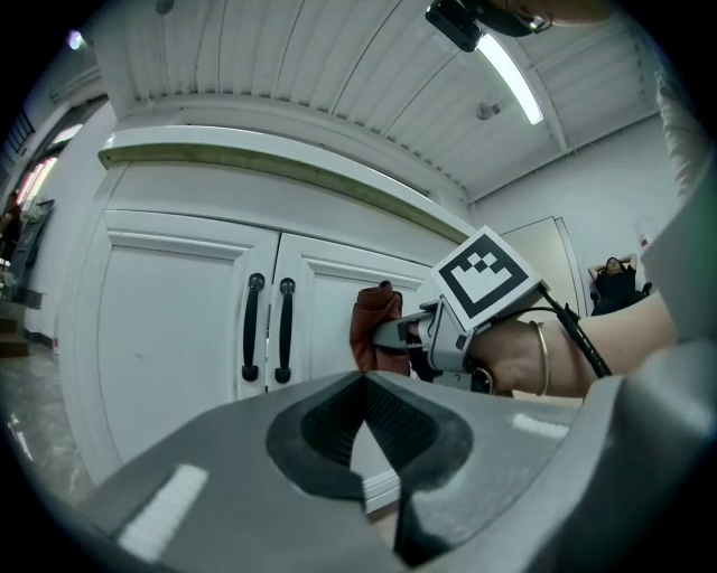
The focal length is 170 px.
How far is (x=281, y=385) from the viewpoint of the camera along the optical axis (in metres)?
0.172

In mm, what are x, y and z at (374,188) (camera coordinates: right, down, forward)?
(25, -167, 260)

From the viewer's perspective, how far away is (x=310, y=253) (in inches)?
8.73

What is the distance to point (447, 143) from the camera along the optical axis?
176.1 centimetres

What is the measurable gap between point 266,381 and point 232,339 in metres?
0.061

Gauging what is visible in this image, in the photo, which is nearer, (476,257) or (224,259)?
(476,257)

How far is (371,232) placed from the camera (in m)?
0.279

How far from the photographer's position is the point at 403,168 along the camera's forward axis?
6.768 feet

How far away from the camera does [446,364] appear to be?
12.3 centimetres

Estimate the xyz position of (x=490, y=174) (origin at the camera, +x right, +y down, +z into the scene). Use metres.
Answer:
(2.165, -1.891, 2.082)

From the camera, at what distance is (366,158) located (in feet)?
6.281

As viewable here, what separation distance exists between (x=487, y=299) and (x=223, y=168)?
351mm

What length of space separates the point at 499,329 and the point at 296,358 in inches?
8.28

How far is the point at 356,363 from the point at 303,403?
0.546 ft

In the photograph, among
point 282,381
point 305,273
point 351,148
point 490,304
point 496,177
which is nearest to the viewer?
point 490,304

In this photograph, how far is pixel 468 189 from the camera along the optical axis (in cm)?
255.0

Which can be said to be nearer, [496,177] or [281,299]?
[281,299]
